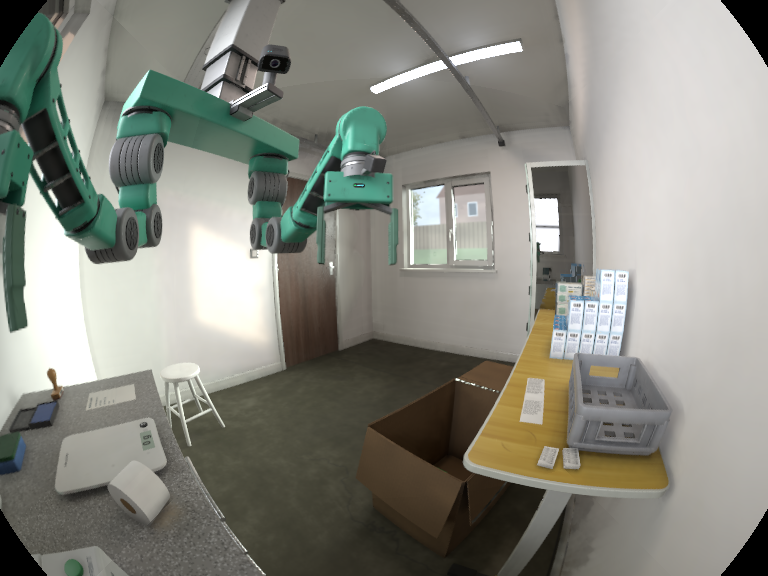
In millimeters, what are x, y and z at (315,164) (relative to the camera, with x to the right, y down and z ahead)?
(-777, -1400, 2739)

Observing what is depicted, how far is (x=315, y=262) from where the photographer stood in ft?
9.39

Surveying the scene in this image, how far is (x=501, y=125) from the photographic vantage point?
2213 mm

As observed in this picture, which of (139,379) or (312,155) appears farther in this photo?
(312,155)

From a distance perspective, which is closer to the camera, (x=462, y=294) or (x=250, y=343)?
(x=250, y=343)

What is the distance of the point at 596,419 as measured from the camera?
0.31 meters

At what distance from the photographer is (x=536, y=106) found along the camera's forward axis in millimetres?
1728

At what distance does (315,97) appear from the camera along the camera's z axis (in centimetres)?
179.0

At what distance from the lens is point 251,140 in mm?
627

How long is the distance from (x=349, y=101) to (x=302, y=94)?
1.366 ft

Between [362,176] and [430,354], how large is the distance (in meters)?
2.82

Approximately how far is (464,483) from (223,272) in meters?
2.27

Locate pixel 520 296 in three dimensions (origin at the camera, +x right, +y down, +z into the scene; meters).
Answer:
(1.400, 0.087, 2.494)

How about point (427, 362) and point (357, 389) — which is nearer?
point (357, 389)

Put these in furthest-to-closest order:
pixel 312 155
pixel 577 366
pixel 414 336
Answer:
1. pixel 414 336
2. pixel 312 155
3. pixel 577 366

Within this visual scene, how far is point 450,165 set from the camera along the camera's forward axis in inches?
109.88

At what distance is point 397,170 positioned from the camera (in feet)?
10.57

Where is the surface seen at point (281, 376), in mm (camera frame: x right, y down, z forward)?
(-1002, 865, 2381)

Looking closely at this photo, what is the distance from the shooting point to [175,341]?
1667mm

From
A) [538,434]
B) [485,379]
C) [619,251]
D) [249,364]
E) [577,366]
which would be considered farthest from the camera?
[249,364]

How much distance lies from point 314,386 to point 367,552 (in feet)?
5.39

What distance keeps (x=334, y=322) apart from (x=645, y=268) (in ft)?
9.81

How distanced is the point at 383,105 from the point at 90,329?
3.02 m
